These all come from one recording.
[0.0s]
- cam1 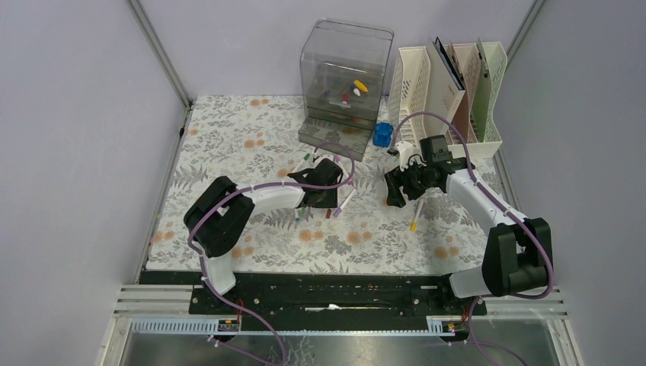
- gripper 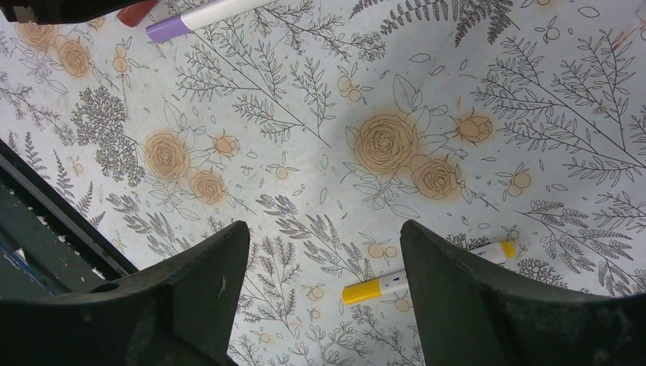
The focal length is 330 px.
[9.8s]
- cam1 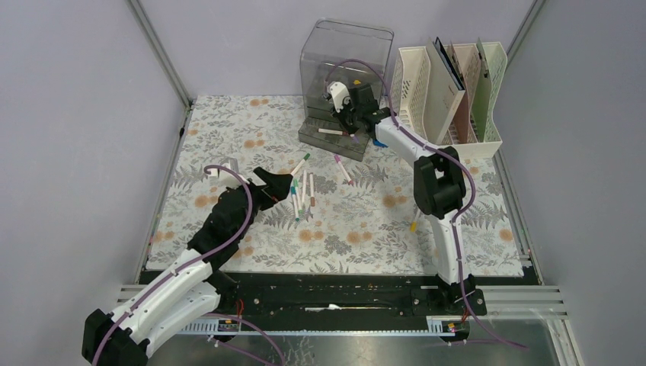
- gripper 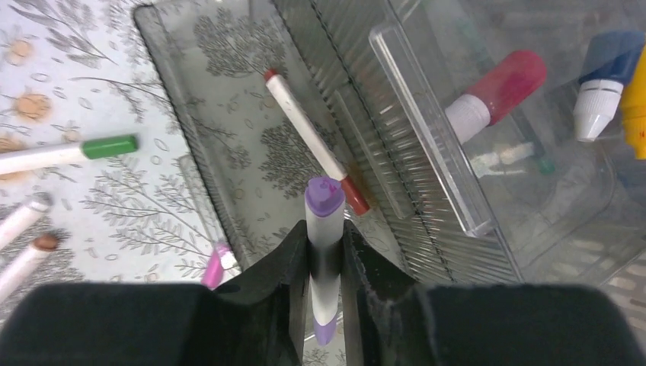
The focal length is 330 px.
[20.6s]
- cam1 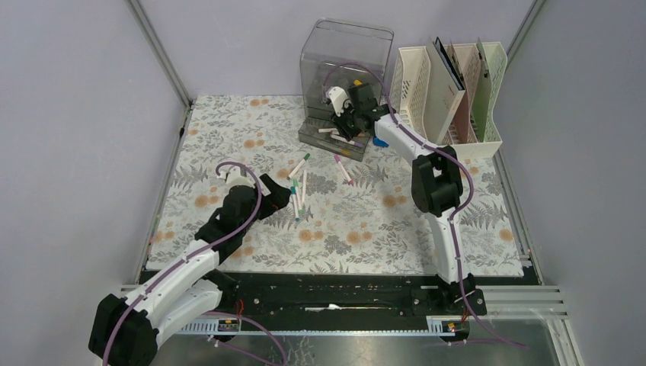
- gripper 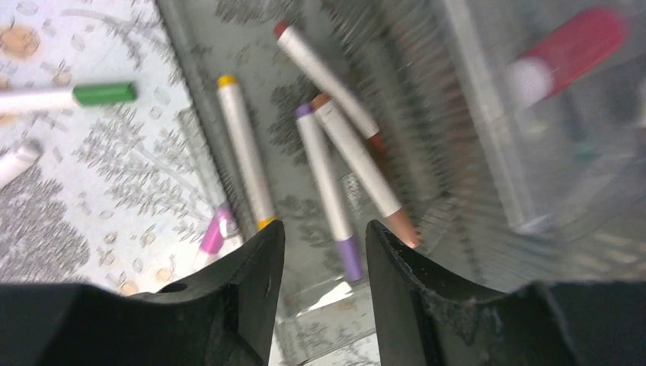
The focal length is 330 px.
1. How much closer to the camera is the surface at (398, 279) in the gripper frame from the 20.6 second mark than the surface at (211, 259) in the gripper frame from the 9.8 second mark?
15.3 centimetres
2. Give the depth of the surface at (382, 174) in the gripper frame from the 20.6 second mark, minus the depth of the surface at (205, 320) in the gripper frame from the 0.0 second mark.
13.3 centimetres
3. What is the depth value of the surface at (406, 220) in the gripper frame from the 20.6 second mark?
About 22.8 centimetres
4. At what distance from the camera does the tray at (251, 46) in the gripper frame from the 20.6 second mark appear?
About 21.7 centimetres
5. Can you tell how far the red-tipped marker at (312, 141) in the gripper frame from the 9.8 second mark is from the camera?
About 23.4 centimetres
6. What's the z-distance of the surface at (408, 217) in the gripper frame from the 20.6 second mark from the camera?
About 22.9 centimetres
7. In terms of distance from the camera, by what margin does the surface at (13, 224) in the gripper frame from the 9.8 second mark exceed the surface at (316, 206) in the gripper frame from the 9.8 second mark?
About 10.1 centimetres
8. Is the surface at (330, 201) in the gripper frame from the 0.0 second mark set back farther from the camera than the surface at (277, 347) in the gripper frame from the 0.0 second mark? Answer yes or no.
No
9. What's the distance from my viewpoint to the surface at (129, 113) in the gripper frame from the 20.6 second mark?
About 20.8 centimetres
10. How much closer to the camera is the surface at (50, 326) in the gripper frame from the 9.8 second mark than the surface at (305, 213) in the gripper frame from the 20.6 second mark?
20.4 centimetres
